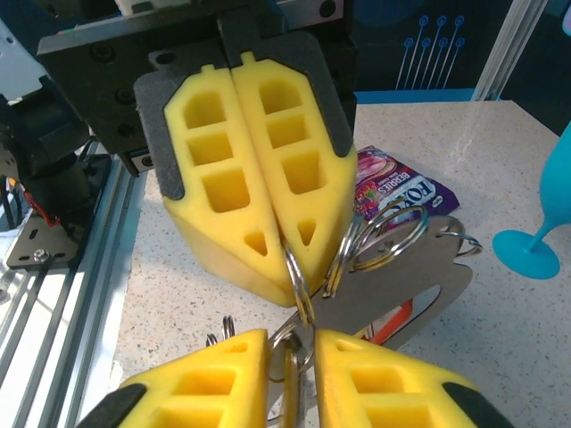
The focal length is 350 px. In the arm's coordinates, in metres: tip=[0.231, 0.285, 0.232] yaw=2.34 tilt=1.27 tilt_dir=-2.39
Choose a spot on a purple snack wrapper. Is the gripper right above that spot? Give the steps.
Purple snack wrapper: at (385, 180)
Spot straight below the gripper: (292, 347)
Offset right in the image: about 0.137 m
Offset up in the image: about 0.317 m
Image right, in the arm's axes = (cos(yaw), sin(yaw)) = (cos(2.34), sin(2.34)) = (-0.696, 0.718)
Image up, in the arm's axes = (-sin(yaw), cos(yaw)) = (-0.718, -0.696)
Move = offset right * image right + offset up * image up = 0.137 * (-0.696, 0.718) + 0.317 * (-0.718, -0.696) = (-0.323, -0.122) m
Target = tip + move = (0.231, 0.285) + (-0.323, -0.122) = (-0.092, 0.163) m
Length of the move = sqrt((-0.323)^2 + (-0.122)^2) = 0.345 m
Lined up (within 0.02 m)? 0.345 >= 0.02, so no
